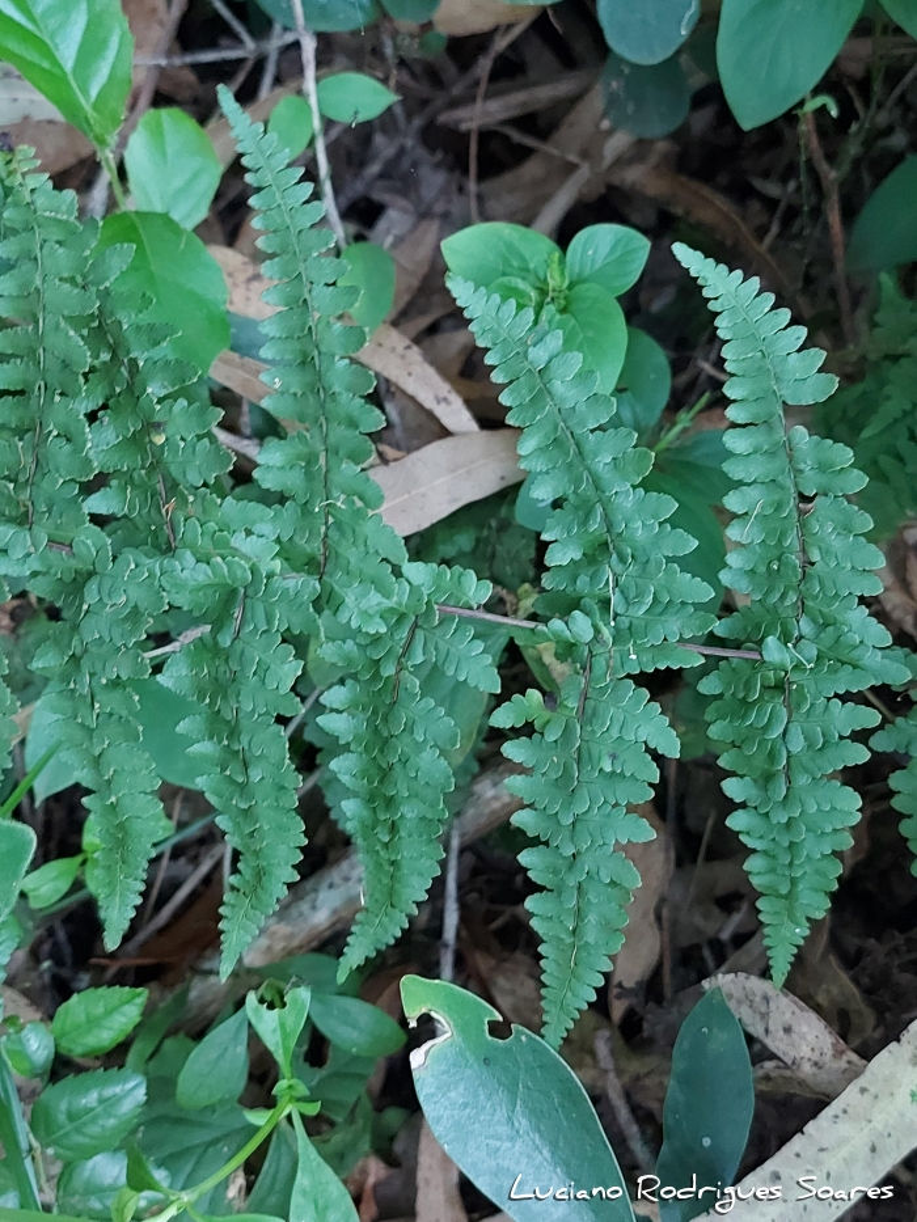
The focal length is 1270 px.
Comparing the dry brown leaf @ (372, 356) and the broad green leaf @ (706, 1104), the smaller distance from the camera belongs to the broad green leaf.
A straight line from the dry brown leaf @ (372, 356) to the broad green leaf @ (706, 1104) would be 0.175 m long.
